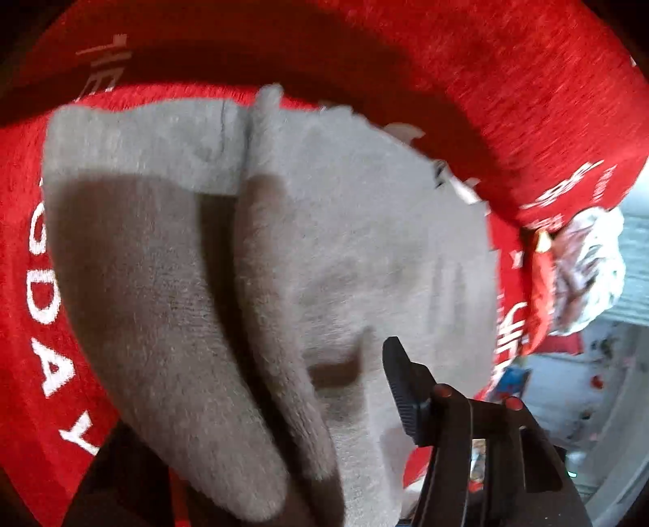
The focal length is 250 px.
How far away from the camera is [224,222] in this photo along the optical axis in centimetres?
10.0

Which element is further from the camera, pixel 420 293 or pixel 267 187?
pixel 420 293

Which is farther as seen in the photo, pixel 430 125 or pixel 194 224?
pixel 430 125

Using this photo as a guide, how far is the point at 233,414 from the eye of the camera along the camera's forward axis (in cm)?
8.0

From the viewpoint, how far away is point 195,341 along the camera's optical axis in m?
0.08

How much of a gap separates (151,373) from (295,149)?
0.427ft

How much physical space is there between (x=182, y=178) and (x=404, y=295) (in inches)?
6.30

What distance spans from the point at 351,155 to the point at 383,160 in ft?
0.11

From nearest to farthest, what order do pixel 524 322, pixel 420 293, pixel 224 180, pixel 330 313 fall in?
1. pixel 224 180
2. pixel 330 313
3. pixel 420 293
4. pixel 524 322

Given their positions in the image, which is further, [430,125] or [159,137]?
[430,125]

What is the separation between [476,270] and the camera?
0.27 m

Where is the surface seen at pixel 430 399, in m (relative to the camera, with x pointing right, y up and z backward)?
(0.036, -0.041, -0.072)

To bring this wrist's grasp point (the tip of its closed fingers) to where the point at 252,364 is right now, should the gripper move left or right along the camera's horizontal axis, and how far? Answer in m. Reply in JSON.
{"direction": "left", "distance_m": 0.028}

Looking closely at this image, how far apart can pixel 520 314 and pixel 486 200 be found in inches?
18.71

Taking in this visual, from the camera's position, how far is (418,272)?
7.51 inches

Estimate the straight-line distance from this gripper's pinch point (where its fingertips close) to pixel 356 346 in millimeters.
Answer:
26

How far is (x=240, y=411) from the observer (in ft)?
0.27

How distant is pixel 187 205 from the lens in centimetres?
9.1

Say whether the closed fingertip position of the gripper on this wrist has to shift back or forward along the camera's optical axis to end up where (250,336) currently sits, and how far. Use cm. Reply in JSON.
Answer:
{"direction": "back", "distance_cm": 4.1}

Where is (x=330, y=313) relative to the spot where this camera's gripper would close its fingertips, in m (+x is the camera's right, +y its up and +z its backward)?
(0.003, 0.014, -0.008)

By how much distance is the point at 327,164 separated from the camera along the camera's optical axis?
0.462ft

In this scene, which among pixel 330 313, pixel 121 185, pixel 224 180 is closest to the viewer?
pixel 121 185

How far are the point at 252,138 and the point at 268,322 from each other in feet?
0.29

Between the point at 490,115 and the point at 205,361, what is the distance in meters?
0.21

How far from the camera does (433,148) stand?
0.661ft

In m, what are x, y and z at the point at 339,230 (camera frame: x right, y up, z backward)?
(0.008, 0.027, -0.144)

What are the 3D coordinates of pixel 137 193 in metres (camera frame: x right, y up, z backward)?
(-0.077, 0.034, -0.078)
